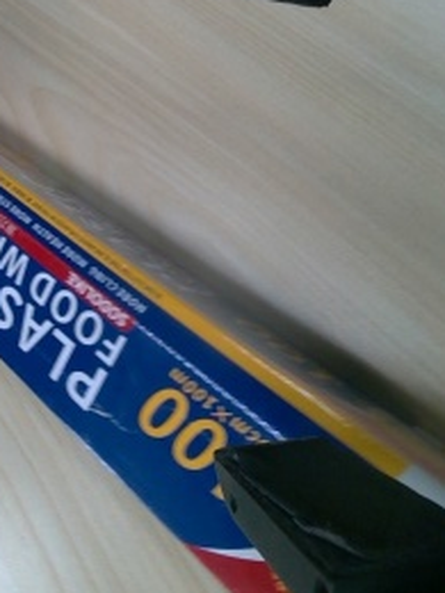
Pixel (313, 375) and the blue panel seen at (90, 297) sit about three inches from each other.
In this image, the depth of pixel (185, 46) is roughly eight inches.
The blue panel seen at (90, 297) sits six inches from the camera.
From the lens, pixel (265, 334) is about seven inches away.
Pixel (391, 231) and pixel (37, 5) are eight inches apart.
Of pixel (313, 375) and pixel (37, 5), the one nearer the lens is pixel (313, 375).
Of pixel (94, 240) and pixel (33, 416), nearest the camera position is pixel (94, 240).
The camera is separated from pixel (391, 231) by seven inches.
